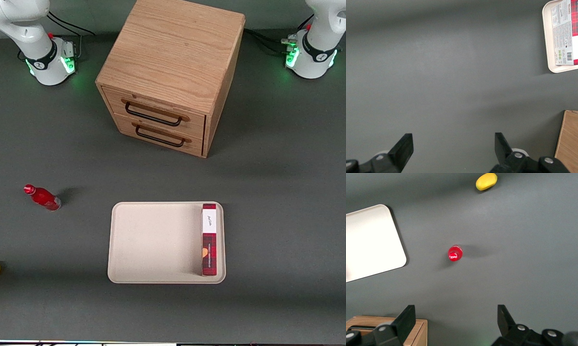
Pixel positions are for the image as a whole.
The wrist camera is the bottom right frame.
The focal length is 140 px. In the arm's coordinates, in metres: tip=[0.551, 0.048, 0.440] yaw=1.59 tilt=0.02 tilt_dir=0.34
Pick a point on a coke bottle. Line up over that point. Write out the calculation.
Coke bottle: pixel (455, 253)
Where the gripper would land: (461, 256)
Gap right in the picture ≈ -0.014 m
Gap up in the picture ≈ 0.030 m
Picture right, in the arm's axes = (cos(yaw), sin(yaw)) = (cos(1.59), sin(1.59)) = (-0.019, 1.000)
Picture up, in the arm's axes = (-sin(yaw), cos(yaw)) = (-1.000, -0.019)
Move = gap right · picture right + gap up · picture up = -0.014 · (-0.019, 1.000) + 0.030 · (-1.000, -0.019) = (-0.030, -0.015) m
Target = tip + move = (0.551, 0.048) + (-0.030, -0.015) = (0.521, 0.033) m
Distance to move = √((-0.030)² + (-0.015)²) = 0.034 m
Already lined up (within 0.02 m)? 0.034 ≥ 0.02, so no
